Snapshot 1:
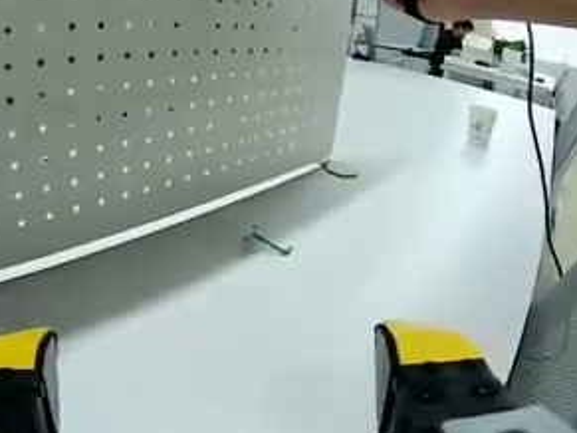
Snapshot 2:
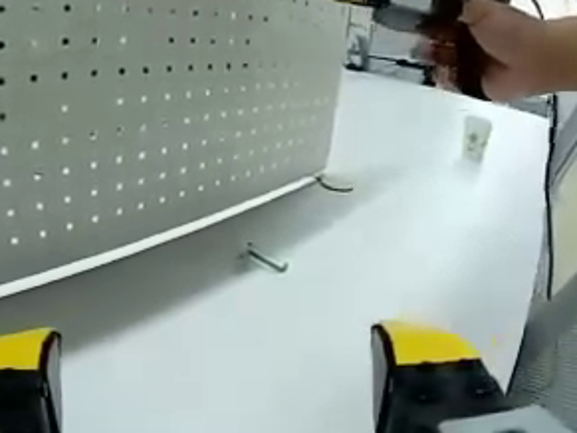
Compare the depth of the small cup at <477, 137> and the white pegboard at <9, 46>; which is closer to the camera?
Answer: white pegboard
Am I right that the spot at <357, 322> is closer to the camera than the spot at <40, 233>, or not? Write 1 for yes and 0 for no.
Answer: 0
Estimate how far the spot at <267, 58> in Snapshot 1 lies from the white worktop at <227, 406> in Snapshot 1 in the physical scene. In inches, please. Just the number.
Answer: 14.2
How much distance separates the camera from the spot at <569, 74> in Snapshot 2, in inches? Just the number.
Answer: 11.2
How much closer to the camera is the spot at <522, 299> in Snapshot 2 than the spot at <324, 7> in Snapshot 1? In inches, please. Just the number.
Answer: 3.3
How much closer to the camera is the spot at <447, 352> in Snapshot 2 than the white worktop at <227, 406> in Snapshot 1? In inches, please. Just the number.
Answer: 5.8
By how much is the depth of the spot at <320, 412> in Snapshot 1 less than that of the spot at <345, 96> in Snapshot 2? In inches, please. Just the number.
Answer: 44.3
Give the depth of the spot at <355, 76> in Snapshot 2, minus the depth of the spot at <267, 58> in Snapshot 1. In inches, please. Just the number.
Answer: 56.2
